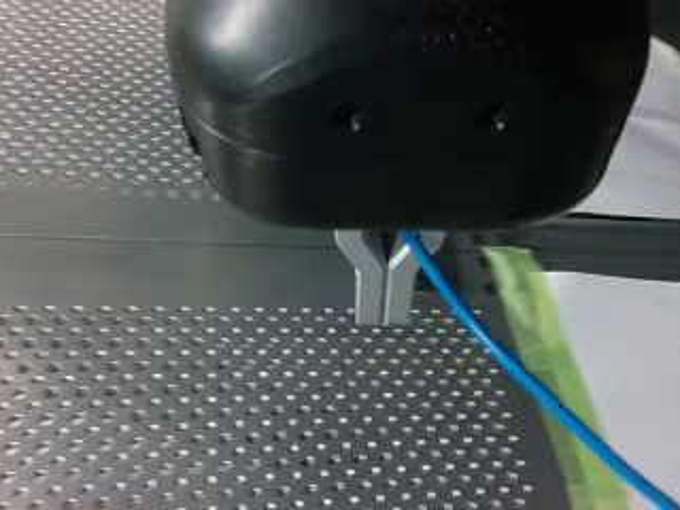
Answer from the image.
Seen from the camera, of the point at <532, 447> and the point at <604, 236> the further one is the point at <604, 236>.
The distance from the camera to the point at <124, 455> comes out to 44 cm.
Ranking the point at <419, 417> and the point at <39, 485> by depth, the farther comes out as the point at <419, 417>.
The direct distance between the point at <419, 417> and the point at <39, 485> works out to 28 cm.
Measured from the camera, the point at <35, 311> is 49 cm away.
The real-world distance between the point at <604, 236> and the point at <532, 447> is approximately 28 cm.
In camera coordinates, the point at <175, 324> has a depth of 51 cm.
